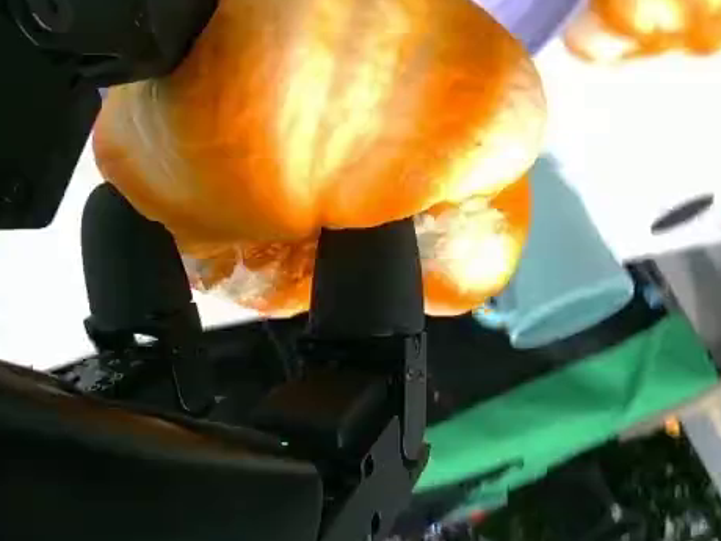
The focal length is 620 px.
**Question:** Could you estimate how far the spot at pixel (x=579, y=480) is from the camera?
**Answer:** 200.0 cm

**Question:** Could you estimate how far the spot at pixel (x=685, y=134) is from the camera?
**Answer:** 43.0 cm

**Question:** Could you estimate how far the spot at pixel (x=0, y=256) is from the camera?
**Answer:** 28.8 cm

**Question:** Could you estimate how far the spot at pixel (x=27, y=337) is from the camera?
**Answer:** 36.2 cm

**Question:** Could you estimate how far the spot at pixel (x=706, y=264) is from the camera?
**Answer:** 217.5 cm

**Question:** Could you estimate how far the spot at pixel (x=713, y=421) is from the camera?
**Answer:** 238.6 cm

